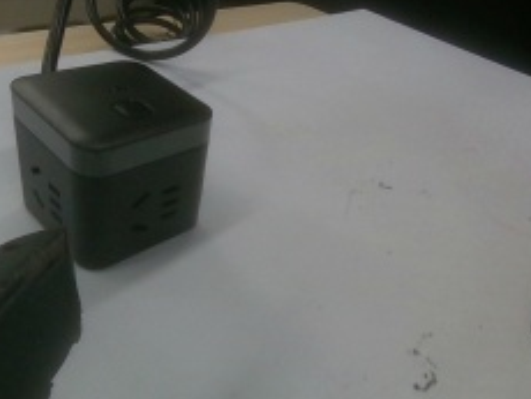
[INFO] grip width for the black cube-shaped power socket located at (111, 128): 7.5 cm.
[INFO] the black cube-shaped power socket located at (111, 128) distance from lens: 17.3 cm.
